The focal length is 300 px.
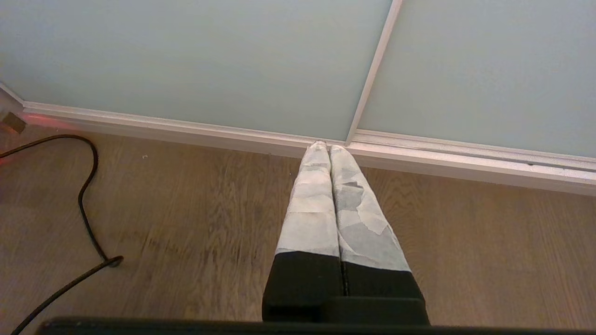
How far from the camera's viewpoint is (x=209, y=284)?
2.224 feet

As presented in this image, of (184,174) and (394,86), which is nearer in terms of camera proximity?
(394,86)

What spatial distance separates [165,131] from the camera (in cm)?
79.0

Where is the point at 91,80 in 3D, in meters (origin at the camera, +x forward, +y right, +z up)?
(0.645, -0.455, 0.193)

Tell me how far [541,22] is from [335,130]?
406mm

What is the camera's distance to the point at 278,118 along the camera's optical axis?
696 millimetres

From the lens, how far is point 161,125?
30.52 inches

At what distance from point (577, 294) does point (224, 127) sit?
0.97 m

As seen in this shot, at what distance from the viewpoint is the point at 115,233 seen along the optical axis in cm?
71.5

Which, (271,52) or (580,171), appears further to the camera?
(580,171)

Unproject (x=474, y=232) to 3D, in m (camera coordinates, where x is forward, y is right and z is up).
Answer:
(0.772, 0.453, -0.166)

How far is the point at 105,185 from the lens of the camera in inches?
30.12

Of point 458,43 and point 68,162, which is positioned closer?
point 458,43

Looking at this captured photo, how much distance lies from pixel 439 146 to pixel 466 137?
6.3 centimetres

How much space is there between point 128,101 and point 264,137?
33.1 centimetres

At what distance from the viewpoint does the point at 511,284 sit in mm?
725

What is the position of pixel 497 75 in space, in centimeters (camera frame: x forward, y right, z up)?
(49.6, 33.0, 15.6)

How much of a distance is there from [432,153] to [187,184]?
2.059ft

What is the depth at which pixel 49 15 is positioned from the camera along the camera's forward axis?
1.633 ft

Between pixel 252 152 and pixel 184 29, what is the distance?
384mm

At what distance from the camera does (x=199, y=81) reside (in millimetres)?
607
